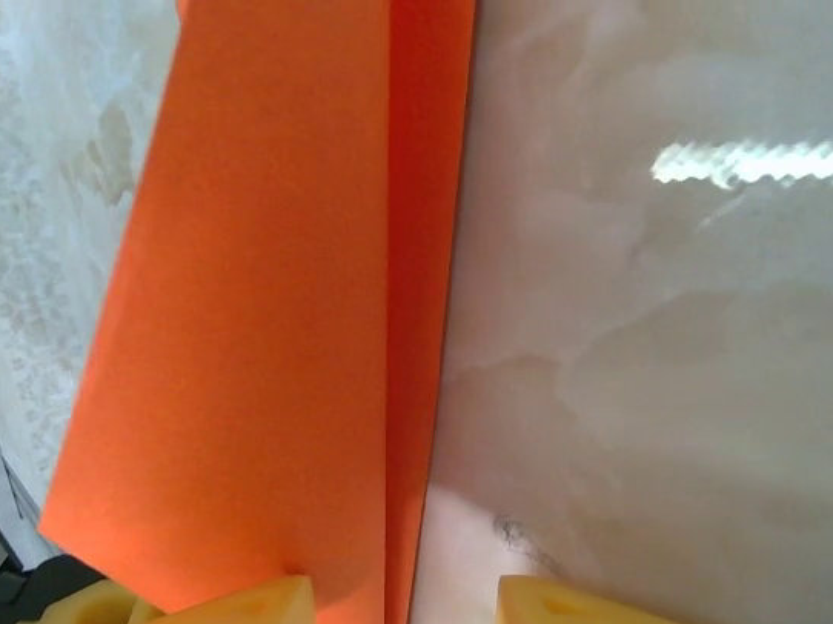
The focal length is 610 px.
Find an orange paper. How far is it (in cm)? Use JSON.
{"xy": [265, 368], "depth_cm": 8.6}
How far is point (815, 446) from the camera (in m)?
0.06
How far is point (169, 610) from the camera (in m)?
0.11
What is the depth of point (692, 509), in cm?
7.2
